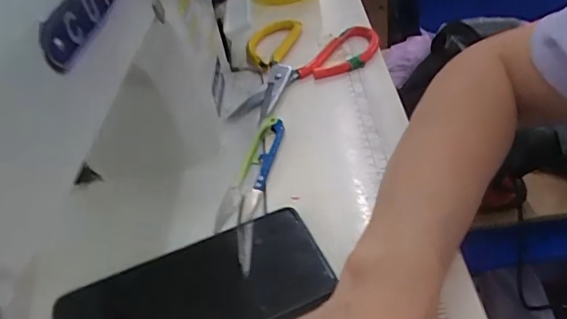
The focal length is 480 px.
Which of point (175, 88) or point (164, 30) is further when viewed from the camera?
point (175, 88)

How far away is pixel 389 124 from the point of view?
408mm

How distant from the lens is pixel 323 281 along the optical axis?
0.983ft

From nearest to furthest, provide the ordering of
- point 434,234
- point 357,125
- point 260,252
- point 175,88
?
point 434,234, point 260,252, point 175,88, point 357,125

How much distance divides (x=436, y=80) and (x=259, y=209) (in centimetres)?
17.3

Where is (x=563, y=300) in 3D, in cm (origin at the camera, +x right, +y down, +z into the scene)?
(47.6, 24.0, 79.7)

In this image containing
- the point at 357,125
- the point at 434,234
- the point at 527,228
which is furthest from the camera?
the point at 527,228

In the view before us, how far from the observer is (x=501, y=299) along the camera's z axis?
2.243 feet

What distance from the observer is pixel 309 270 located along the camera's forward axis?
1.005 ft

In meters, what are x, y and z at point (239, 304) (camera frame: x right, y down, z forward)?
(-0.026, 0.085, 0.281)

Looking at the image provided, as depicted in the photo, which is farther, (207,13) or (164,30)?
(207,13)

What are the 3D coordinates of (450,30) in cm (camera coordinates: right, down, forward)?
(25.3, -19.7, 71.1)

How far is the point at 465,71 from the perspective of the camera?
36.3 centimetres

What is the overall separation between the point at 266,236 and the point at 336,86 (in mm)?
195

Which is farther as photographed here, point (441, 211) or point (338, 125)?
point (338, 125)

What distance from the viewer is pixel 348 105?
42.7 cm

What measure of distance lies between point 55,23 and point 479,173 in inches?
9.93

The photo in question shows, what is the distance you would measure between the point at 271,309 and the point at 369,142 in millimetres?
166

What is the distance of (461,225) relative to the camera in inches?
11.42

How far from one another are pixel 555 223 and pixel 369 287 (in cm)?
45.6

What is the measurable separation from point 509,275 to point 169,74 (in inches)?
19.61

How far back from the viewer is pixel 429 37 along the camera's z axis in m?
0.860

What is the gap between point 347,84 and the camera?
1.482 feet
